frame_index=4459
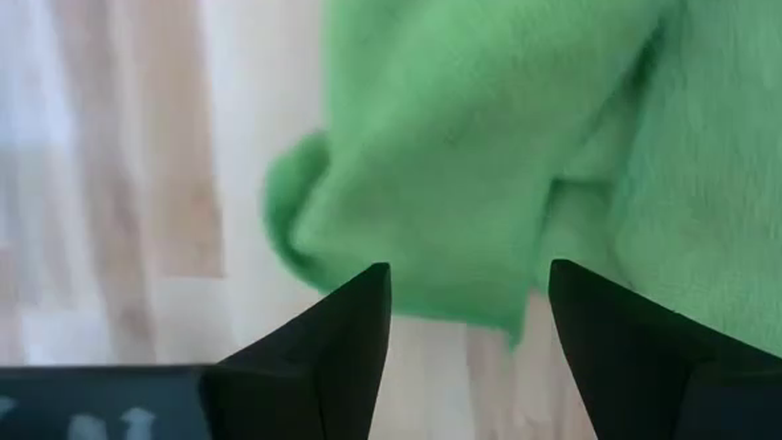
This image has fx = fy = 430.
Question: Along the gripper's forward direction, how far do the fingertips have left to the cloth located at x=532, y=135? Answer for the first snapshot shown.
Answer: Around 20 millimetres forward.

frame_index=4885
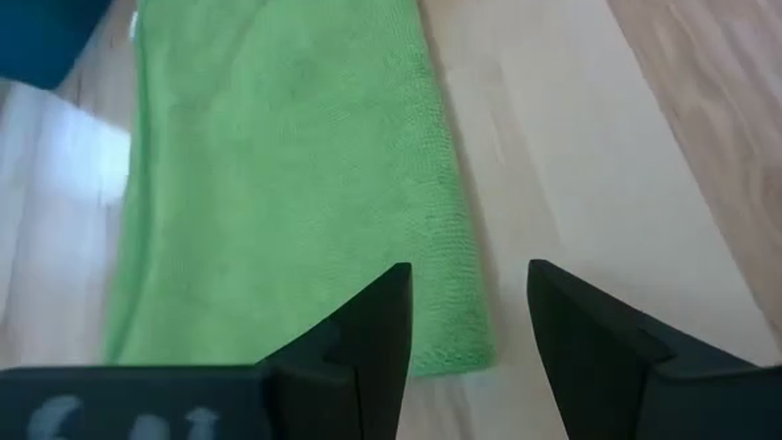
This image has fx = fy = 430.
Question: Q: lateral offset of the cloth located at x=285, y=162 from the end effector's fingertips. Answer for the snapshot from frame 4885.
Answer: That's 78 millimetres to the left.

